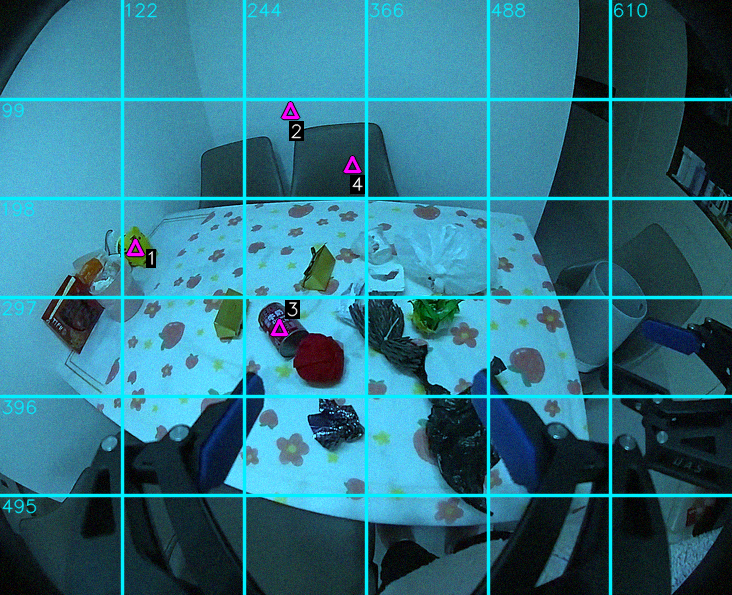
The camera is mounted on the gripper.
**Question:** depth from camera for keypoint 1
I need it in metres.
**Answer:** 0.669

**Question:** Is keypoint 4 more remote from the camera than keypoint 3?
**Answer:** Yes.

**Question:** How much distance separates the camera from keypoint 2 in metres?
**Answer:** 1.024

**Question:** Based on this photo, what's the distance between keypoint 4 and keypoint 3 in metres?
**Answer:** 0.908

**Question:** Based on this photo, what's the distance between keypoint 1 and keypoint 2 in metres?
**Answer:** 0.866

